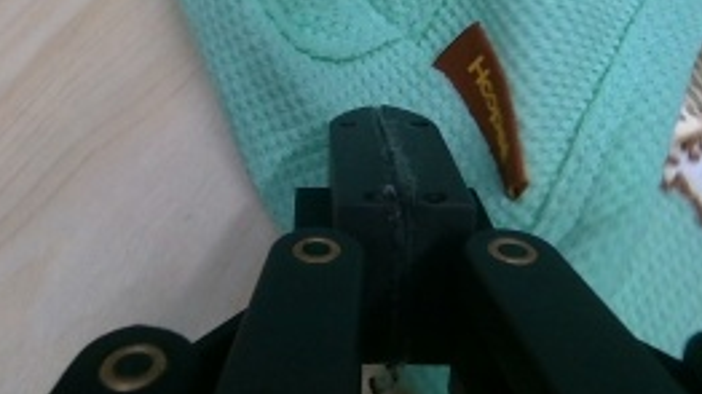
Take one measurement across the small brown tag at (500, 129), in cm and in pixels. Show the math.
True size ≈ 2.7 cm
Endpoints: (456, 41), (526, 182)
Size in the image = √((526 - 456)² + (182 - 41)²) = 157 px
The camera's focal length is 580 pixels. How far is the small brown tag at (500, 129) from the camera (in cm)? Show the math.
Depth = focal length × true size / size in the image = 580 × 2.7 / 157 = 10.0 cm
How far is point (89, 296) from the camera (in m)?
0.111
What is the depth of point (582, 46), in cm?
11.6
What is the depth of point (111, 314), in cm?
10.9
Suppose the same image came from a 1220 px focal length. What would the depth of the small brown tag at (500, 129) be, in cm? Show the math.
Depth = focal length × true size / size in the image = 1220 × 2.7 / 157 = 21.0 cm
